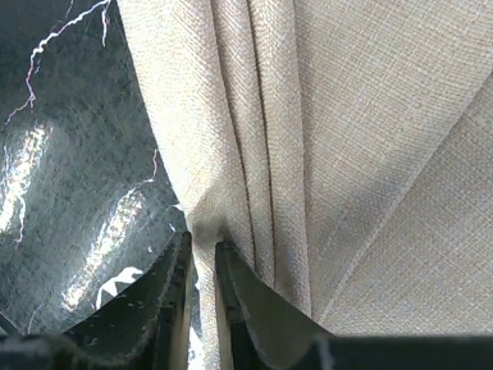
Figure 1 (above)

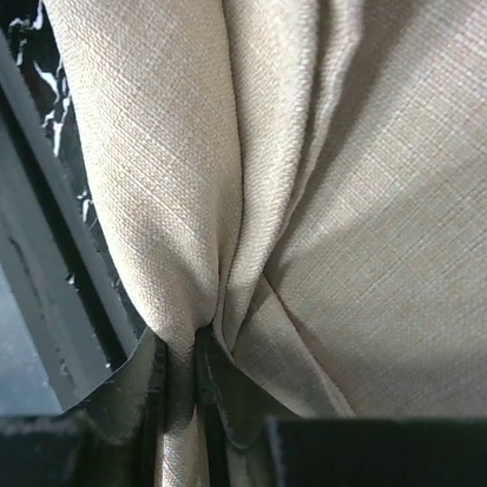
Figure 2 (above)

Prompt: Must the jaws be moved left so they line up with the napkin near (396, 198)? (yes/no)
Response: No.

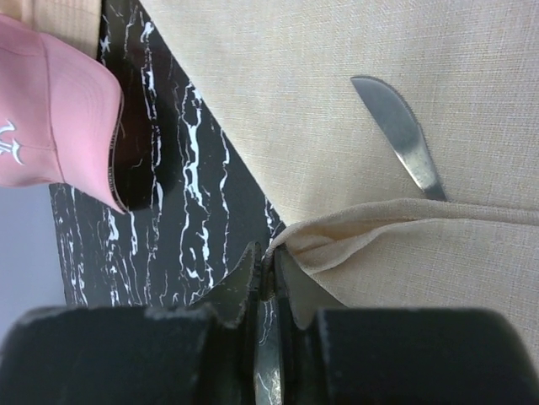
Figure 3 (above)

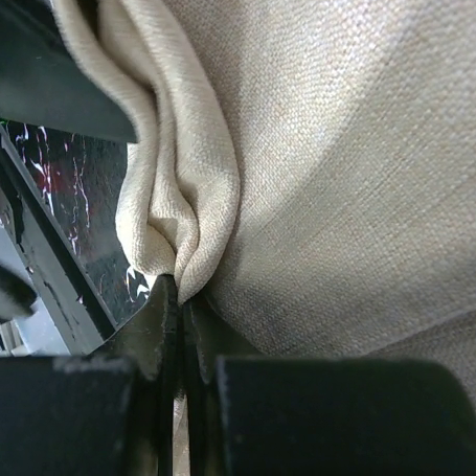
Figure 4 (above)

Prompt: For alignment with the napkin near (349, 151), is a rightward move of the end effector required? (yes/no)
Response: Yes.

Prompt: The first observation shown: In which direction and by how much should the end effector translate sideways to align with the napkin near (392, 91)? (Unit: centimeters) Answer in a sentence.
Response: The lateral shift required before the jaws line up with the napkin near (392, 91) is 4.4cm right.

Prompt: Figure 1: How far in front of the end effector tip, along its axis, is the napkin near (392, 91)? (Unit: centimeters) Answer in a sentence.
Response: Moving straight along its axis, the tool tip reaches the level of the napkin near (392, 91) after 0.8cm.

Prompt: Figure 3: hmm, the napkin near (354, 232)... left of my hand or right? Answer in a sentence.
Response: For alignment with the napkin near (354, 232), the direction of travel is right.

